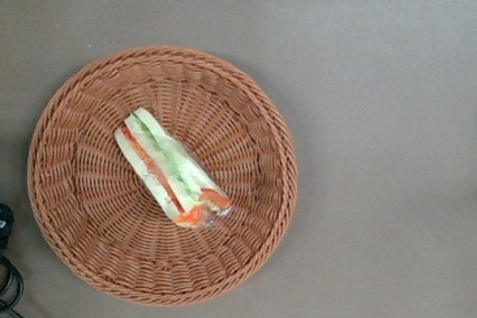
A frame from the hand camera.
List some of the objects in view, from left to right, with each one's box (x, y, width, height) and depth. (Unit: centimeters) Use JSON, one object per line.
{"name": "round wicker basket", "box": [29, 46, 268, 259], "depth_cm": 59.6}
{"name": "wrapped sandwich", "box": [115, 108, 117, 120], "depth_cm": 51.6}

